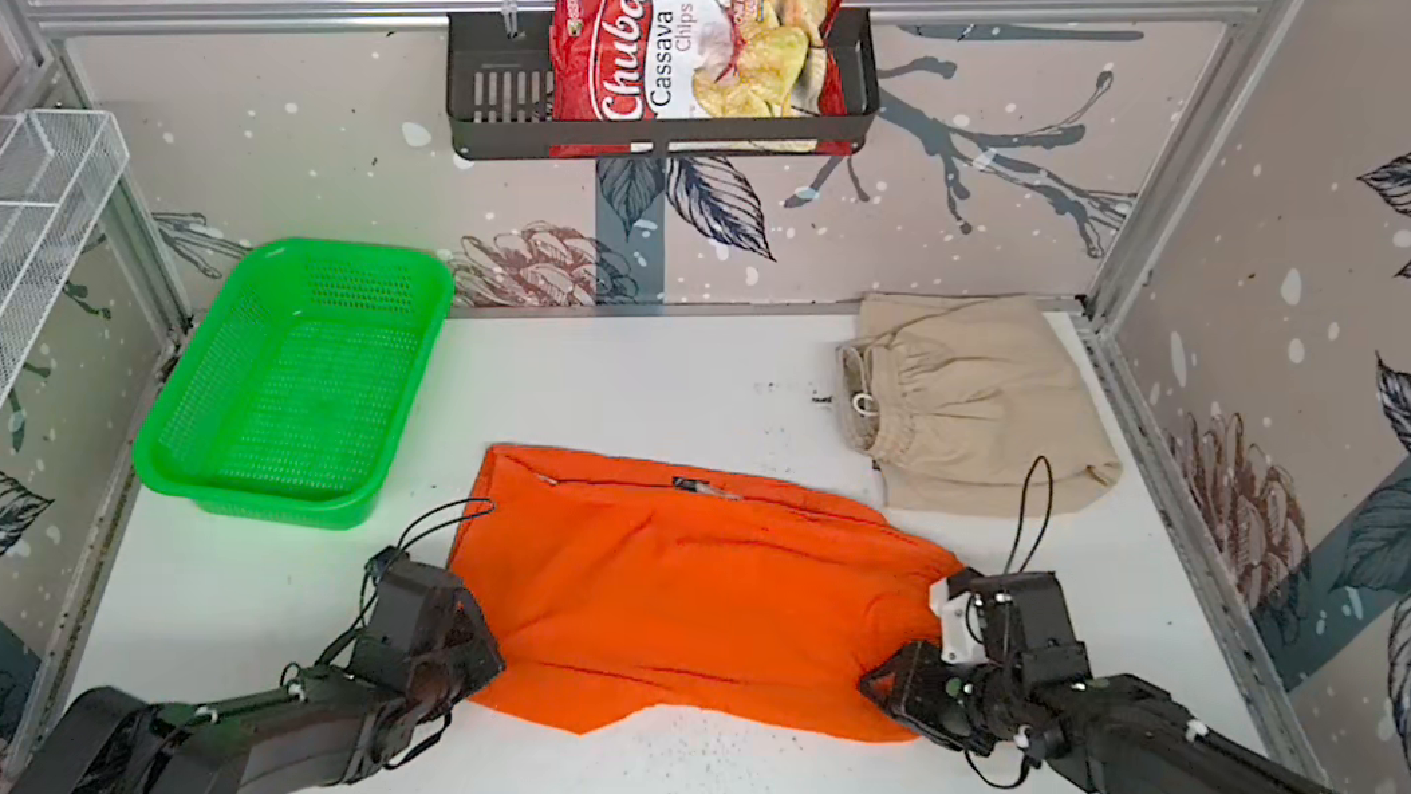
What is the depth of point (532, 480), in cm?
104.0
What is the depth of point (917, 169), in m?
1.136
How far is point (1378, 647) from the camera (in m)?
0.843
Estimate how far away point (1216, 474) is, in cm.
106.5
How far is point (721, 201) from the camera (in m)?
1.169
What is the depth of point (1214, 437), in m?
1.063
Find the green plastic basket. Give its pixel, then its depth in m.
(296, 399), 1.150 m
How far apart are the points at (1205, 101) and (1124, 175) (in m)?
0.118
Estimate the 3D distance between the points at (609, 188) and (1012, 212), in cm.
48.7
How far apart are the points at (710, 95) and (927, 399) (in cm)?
43.3
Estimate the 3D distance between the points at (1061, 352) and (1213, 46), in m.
0.357
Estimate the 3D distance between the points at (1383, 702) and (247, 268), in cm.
123.2
